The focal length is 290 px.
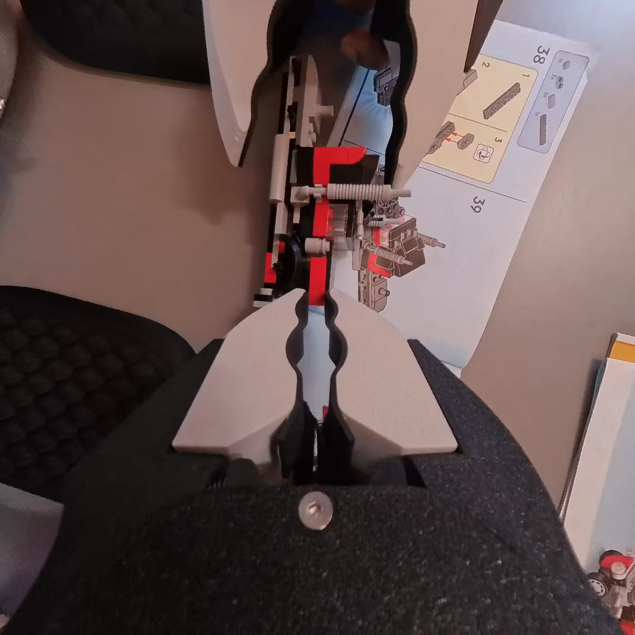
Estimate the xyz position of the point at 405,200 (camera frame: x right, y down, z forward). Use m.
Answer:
(0.054, -0.071, 0.173)

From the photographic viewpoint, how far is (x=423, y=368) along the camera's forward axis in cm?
8.5

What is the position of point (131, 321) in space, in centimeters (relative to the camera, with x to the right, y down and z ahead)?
(-11.8, 0.3, 18.5)

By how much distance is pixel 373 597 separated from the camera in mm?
42

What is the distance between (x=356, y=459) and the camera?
0.075 meters

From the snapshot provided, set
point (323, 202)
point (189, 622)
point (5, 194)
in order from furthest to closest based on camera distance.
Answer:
1. point (5, 194)
2. point (323, 202)
3. point (189, 622)

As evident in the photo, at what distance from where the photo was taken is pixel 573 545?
16.7cm

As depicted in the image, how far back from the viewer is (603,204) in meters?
0.160

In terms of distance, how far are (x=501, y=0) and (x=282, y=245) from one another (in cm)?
12.6

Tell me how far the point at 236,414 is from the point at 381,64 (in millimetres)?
177

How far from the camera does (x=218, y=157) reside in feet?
0.608

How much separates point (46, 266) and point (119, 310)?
0.065 meters

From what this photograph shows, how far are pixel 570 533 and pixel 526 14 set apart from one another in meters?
0.300

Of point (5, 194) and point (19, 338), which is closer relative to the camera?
point (19, 338)

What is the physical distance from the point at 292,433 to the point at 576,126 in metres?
0.224

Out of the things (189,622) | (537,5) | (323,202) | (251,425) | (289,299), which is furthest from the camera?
(537,5)

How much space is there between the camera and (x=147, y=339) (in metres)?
0.178

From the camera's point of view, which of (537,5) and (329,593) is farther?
(537,5)

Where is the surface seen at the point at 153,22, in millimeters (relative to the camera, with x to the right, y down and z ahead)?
(-96, -174, 167)

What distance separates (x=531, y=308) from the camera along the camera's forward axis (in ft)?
0.547

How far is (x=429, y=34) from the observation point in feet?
0.350

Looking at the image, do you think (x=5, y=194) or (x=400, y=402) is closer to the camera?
(x=400, y=402)

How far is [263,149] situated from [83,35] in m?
0.128
